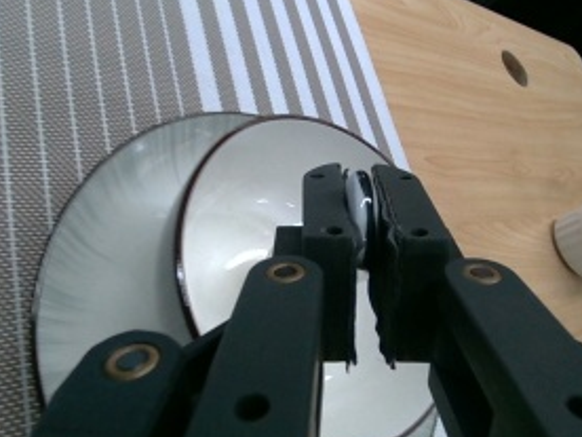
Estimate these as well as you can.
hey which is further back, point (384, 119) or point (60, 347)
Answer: point (384, 119)
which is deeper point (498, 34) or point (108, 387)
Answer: point (498, 34)
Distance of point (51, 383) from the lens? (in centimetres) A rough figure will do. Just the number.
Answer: 14
